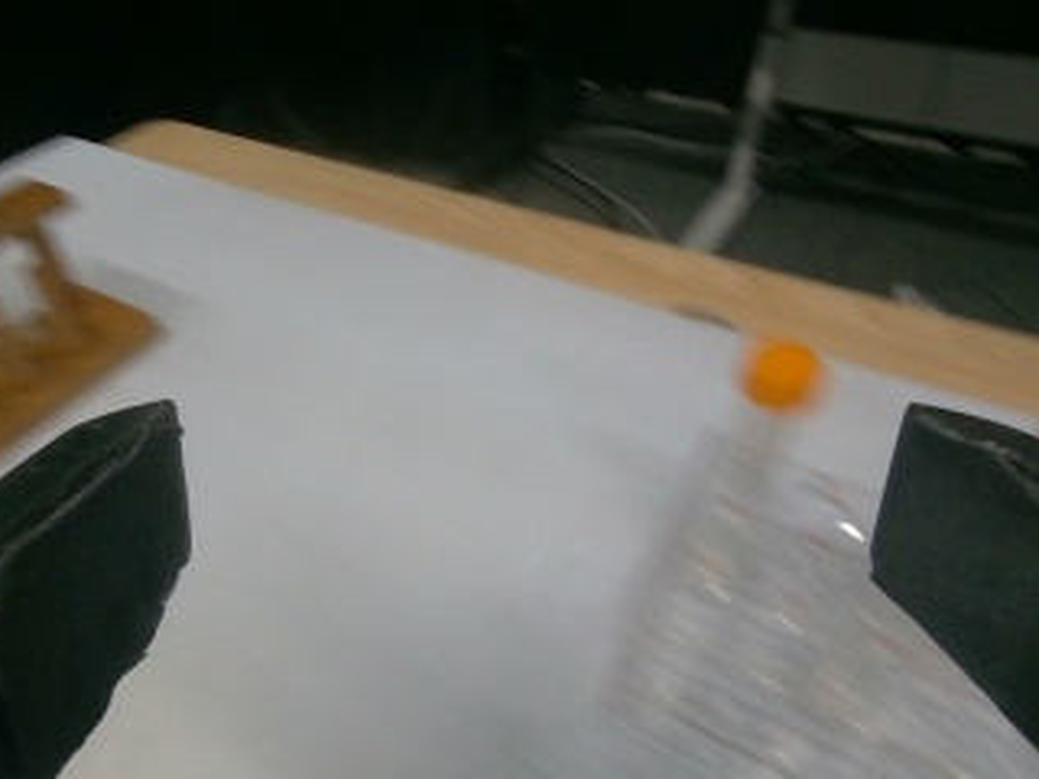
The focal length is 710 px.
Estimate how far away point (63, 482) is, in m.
0.066
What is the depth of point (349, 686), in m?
0.254
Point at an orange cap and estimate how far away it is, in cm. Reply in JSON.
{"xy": [784, 365], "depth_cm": 19.2}
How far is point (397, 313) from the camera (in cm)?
41.4
